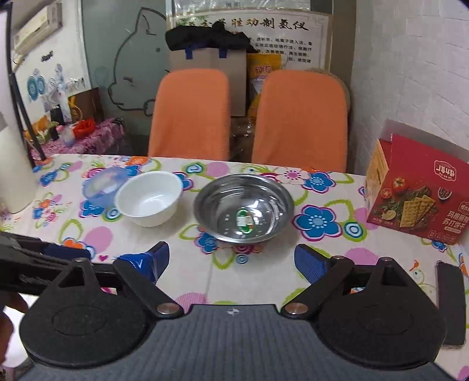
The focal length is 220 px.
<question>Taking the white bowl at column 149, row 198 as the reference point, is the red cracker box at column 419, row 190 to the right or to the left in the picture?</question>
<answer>right</answer>
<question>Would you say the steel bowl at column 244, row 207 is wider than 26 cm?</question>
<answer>no</answer>
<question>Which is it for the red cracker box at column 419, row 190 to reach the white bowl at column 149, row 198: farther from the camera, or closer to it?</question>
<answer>farther</answer>
